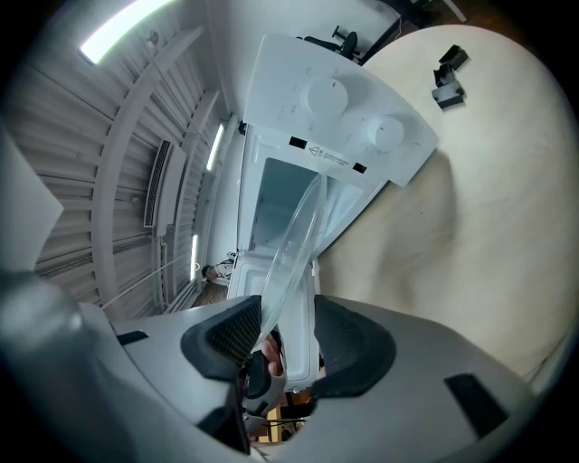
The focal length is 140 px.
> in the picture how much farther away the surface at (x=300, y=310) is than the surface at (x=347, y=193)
7.8 cm
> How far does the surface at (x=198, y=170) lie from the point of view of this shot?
301.5 cm
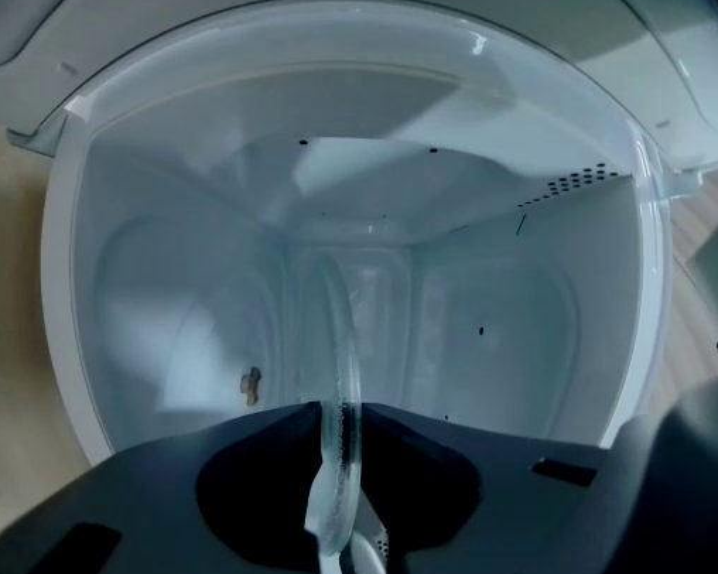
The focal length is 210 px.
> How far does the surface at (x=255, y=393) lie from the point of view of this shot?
16.7 cm
